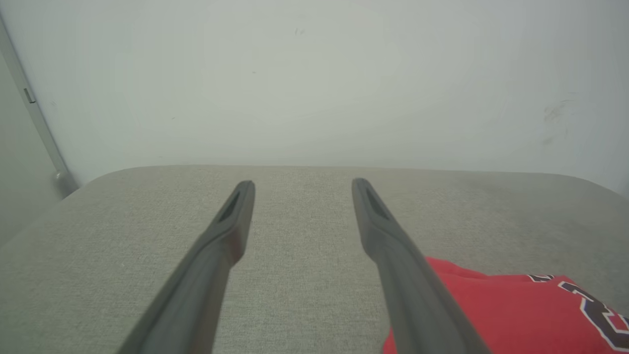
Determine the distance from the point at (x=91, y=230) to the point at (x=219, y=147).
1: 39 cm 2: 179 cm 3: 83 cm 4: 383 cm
1

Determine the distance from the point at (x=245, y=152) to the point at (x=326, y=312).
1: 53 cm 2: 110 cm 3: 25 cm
1

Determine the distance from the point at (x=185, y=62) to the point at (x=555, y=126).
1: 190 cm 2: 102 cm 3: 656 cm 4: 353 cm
2

